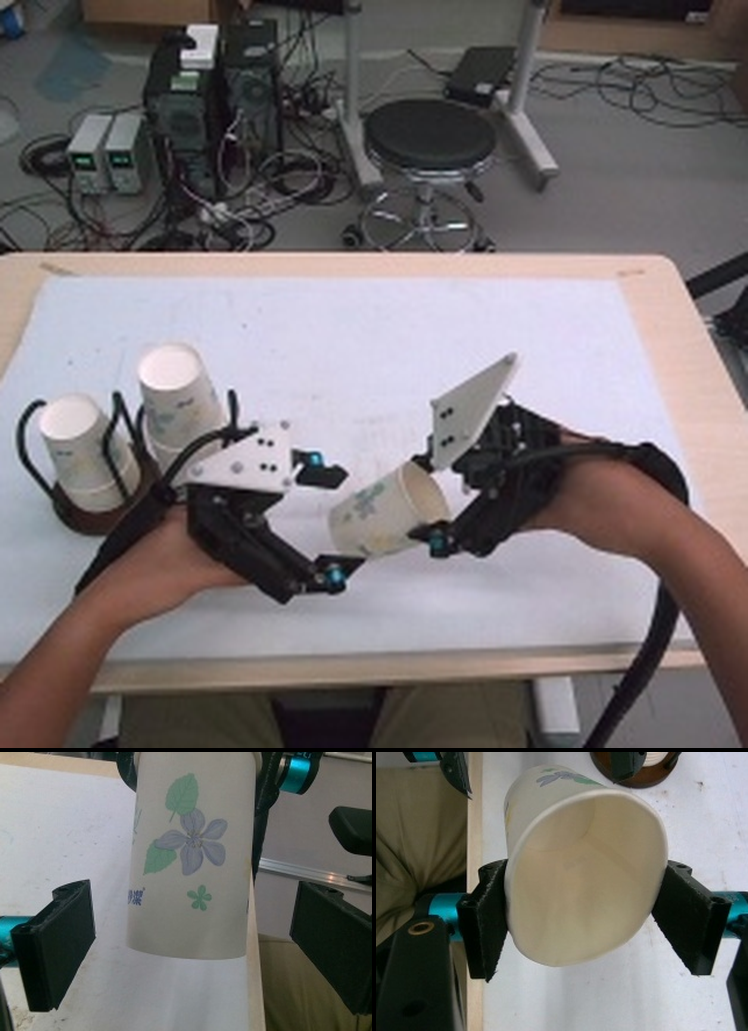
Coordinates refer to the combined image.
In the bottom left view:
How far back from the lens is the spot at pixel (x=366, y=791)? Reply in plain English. The spot at pixel (x=366, y=791) sits about 1952 millimetres away.
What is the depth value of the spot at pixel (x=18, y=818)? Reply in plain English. The spot at pixel (x=18, y=818) sits about 350 millimetres away.
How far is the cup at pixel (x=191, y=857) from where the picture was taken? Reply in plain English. I'd say 90 millimetres.
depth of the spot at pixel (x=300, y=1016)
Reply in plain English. Somewhere near 313 millimetres.
